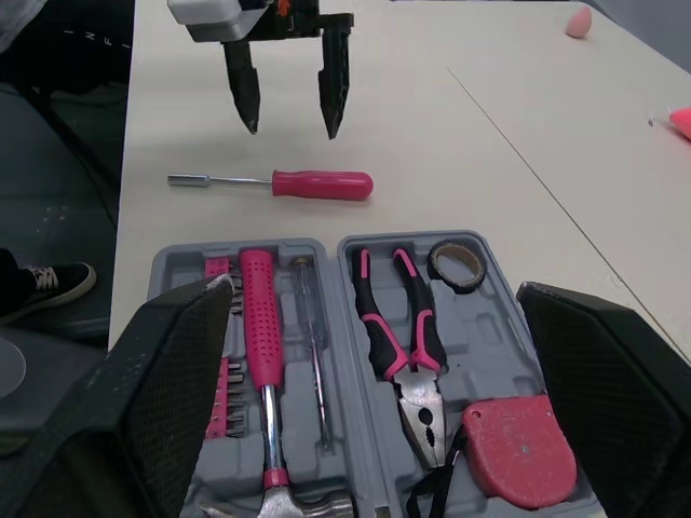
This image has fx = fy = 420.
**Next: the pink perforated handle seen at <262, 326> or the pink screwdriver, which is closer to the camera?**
The pink perforated handle is nearer.

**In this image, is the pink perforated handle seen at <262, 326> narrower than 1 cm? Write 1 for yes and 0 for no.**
0

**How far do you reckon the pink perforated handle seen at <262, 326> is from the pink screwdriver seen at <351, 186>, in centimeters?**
Somewhere around 15.4 cm.

